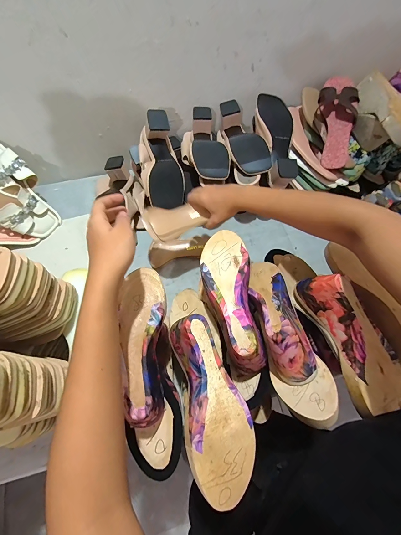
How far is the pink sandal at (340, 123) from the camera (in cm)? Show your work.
Edges: (337, 76), (337, 170)
Actual span ≈ 23.4 cm
Apparent span = 170 - 76 = 94 px
Focal length ≈ 250 px
Depth = focal length × actual span / apparent span = 250 × 23.4 / 94 = 62.2 cm
